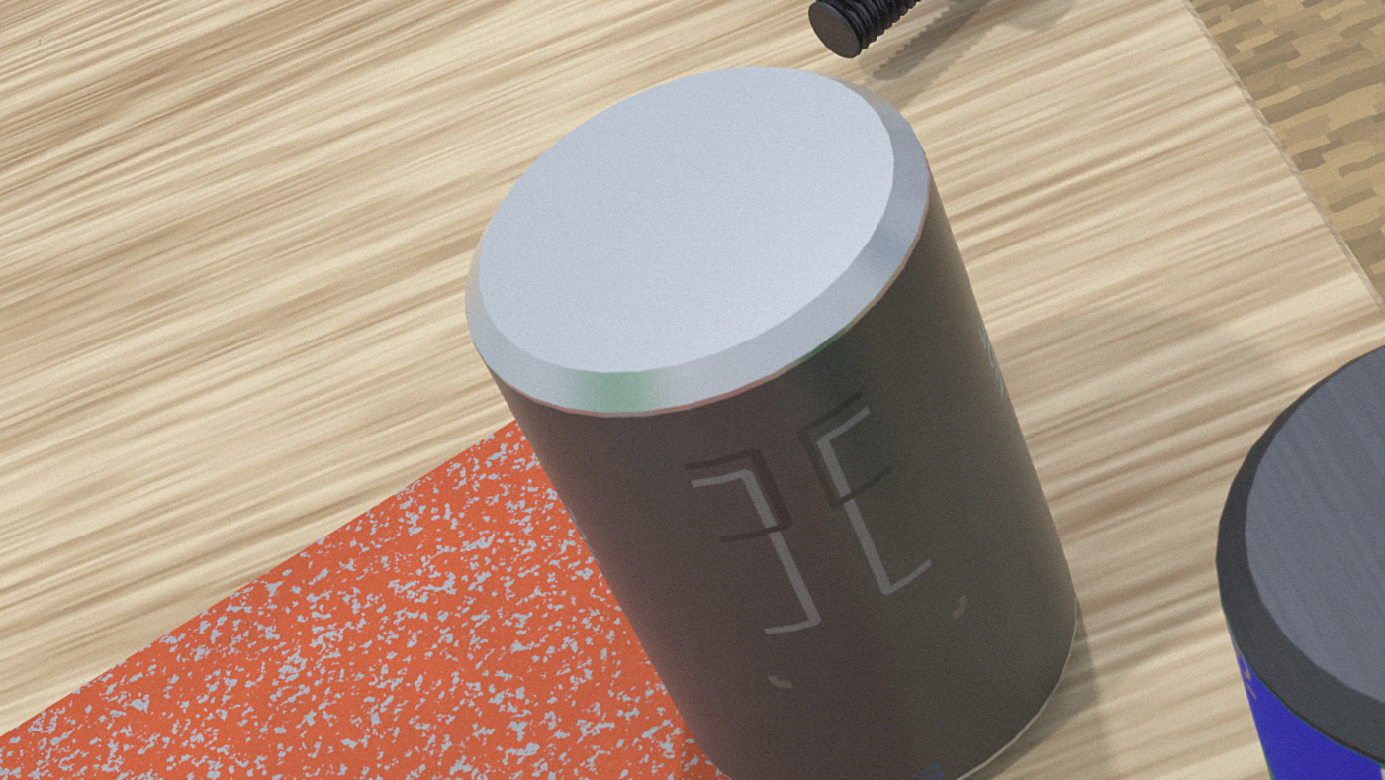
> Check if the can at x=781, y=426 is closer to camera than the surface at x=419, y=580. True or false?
True
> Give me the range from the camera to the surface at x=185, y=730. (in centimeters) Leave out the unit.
47.9
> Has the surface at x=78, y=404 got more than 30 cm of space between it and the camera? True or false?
True
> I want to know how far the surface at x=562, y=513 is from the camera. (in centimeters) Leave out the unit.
48.6
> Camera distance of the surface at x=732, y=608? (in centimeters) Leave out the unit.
37.0
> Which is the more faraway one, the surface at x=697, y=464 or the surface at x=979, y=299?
surface at x=979, y=299
